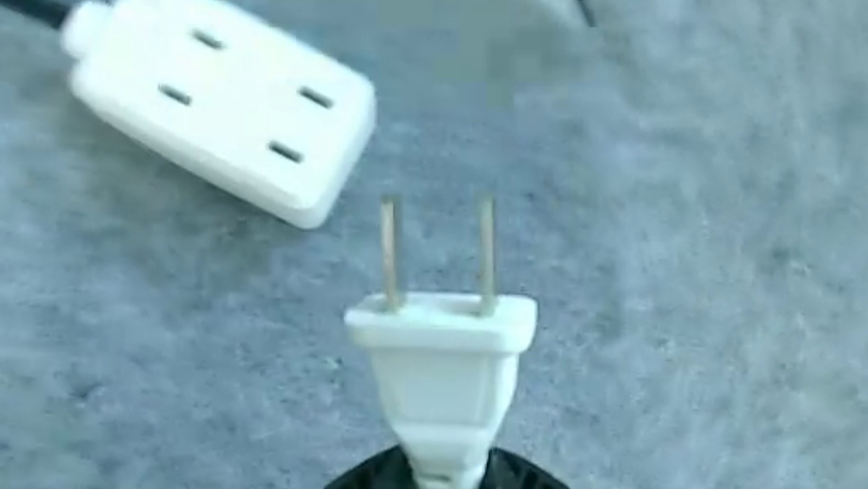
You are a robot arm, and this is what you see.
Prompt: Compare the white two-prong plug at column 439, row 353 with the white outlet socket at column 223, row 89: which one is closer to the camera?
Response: The white two-prong plug.

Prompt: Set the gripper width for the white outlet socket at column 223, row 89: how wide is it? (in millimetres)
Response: 31 mm.

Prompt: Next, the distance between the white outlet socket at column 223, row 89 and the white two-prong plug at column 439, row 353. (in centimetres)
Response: 6.9 cm.

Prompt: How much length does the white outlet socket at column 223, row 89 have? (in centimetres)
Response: 5.7 cm.

